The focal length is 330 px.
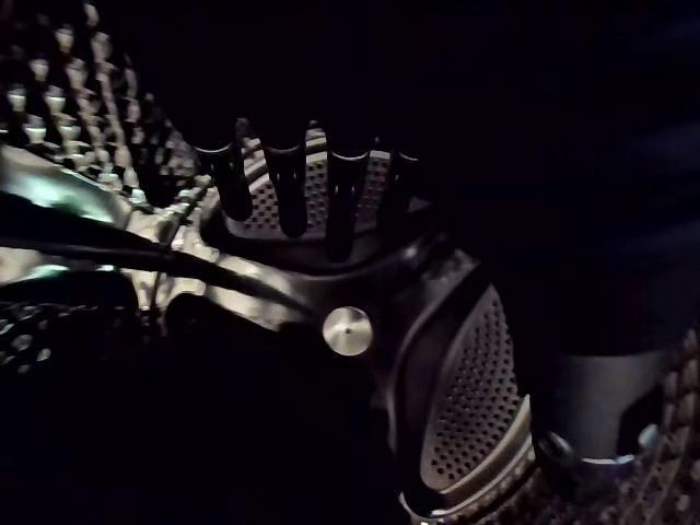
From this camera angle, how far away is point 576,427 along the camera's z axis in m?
0.08

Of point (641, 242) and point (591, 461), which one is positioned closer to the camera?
point (641, 242)

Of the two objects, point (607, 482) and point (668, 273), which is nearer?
point (668, 273)

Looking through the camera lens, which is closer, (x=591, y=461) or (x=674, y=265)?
(x=674, y=265)

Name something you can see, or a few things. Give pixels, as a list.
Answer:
- drum (470, 395)

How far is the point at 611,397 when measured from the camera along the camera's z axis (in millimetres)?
70

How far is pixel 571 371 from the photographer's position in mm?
72

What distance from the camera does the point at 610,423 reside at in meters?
0.07

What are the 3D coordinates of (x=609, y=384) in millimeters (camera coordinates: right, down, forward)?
(52, 23, 69)

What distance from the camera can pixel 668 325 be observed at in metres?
0.06

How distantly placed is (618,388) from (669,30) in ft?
0.21

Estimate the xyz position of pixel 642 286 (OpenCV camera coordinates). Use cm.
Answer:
(4.8, 0.2, 5.5)

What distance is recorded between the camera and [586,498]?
3.42 inches

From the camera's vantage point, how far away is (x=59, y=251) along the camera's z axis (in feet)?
0.55

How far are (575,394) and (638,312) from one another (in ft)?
0.08

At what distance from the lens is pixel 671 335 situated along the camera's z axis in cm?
6.1
